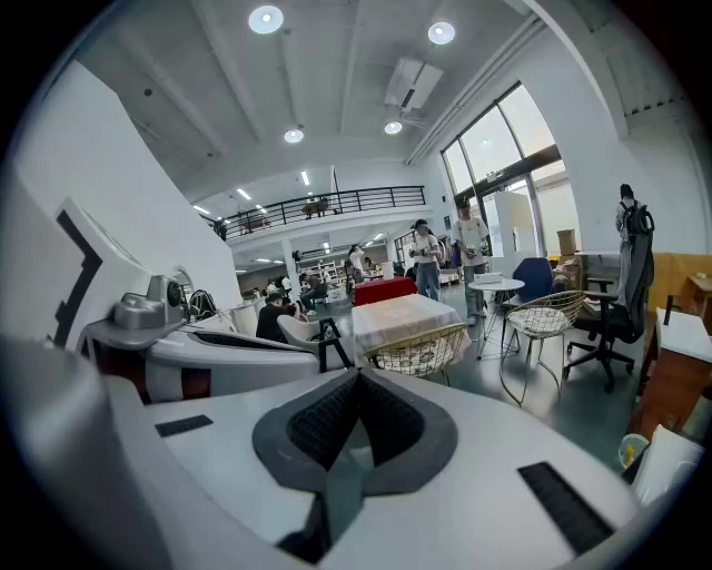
<question>Now find how far the point at (253, 146) is from the point at (411, 131). Answer in feet.</question>
<answer>16.6 ft</answer>
<question>Estimate depth: the point at (228, 287). Answer in feet.</question>
<answer>9.5 ft</answer>
<question>What depth does the camera see the point at (471, 312) at in feet?</question>
<answer>7.1 ft</answer>
